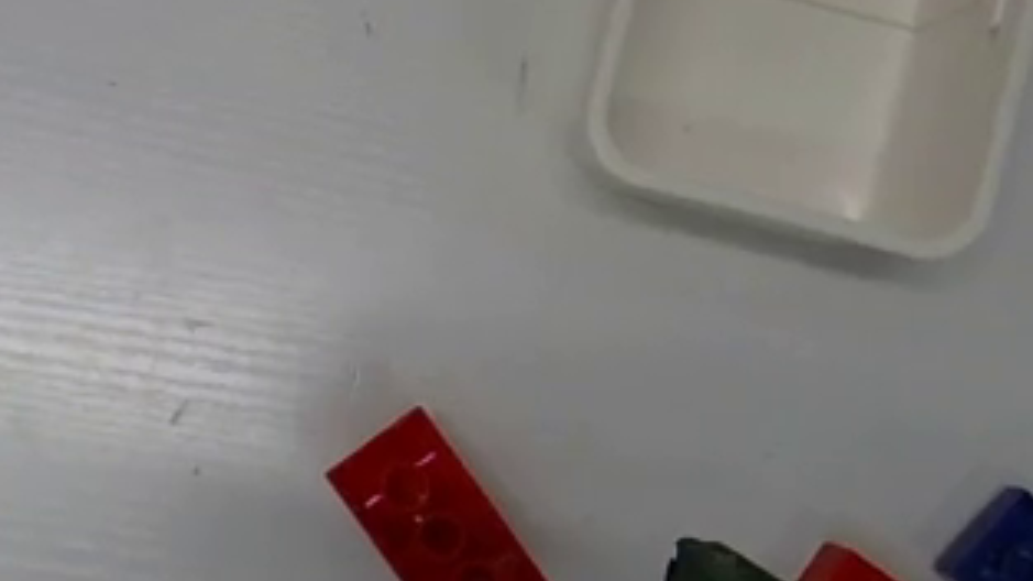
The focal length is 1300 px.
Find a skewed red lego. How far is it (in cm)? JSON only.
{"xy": [433, 533], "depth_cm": 34.6}
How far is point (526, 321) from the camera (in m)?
0.363
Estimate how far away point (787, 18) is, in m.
0.358
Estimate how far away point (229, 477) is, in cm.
36.4
